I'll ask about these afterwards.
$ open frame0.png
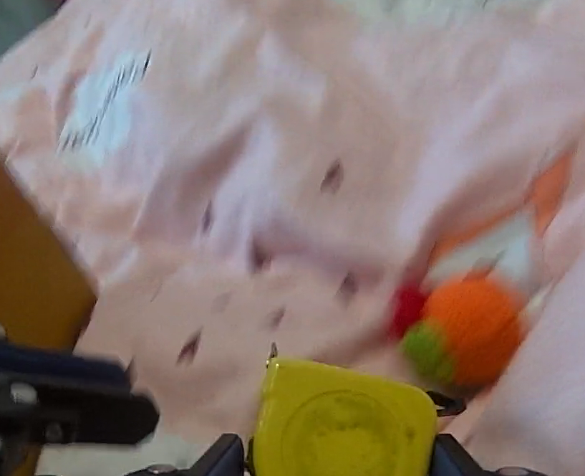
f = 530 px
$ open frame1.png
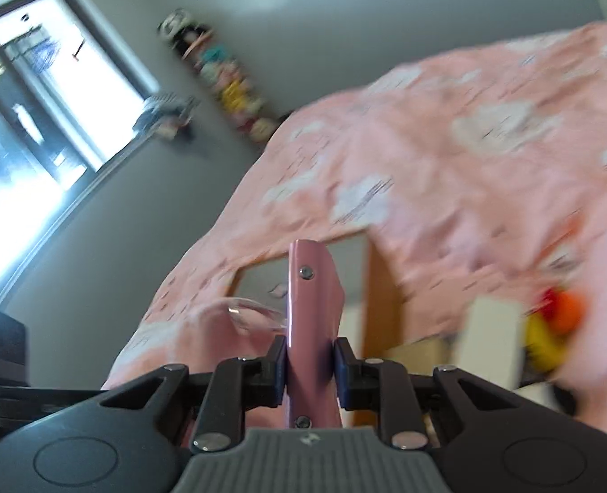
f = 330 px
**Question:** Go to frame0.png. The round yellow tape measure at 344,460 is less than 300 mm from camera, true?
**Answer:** Yep

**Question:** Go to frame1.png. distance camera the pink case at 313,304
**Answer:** 125 mm

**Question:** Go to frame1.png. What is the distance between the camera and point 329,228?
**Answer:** 648 mm

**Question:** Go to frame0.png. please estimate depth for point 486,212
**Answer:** 239 mm

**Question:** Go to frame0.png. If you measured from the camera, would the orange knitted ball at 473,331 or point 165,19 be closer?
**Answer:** The orange knitted ball at 473,331

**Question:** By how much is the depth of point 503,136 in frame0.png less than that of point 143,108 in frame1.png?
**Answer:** 1500 mm

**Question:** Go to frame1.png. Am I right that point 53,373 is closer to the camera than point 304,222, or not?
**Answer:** Nope

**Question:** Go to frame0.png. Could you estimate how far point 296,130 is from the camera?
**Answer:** 305 mm

